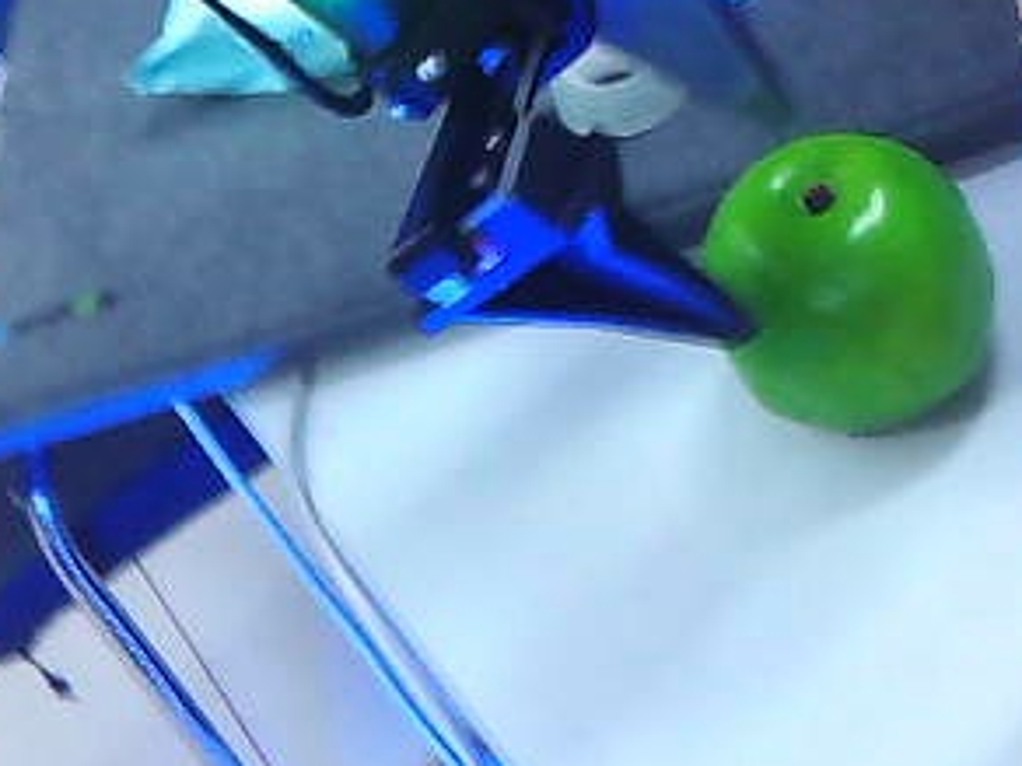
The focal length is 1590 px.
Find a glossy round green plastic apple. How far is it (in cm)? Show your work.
Location: (845, 239)
Edges: (809, 136), (898, 423)
Apparent size = √((898 − 809)² + (423 − 136)²) = 300 px
Actual size ≈ 8.2 cm
Depth = focal length × actual size / apparent size = 1590 × 8.2 / 300 = 43.5 cm
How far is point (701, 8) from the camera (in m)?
0.432
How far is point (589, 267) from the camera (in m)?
0.379
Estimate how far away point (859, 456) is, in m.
0.445
